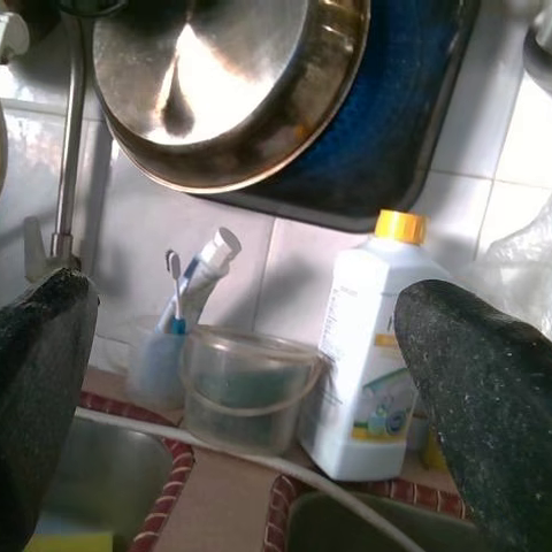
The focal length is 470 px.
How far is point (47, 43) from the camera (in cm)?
49.9
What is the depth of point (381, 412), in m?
0.372
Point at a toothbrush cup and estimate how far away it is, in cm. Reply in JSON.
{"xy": [162, 355], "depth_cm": 43.5}
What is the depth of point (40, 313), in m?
0.074
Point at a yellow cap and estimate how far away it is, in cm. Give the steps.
Location: (400, 227)
Opposite edges: (377, 222), (424, 231)
Apparent span = √((424 − 377)² + (231 − 222)²) = 48 px
True span ≈ 3.7 cm
Depth = focal length × true span / apparent span = 470 × 3.7 / 48 = 36.2 cm
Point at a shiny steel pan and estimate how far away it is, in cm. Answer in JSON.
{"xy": [220, 87], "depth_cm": 38.1}
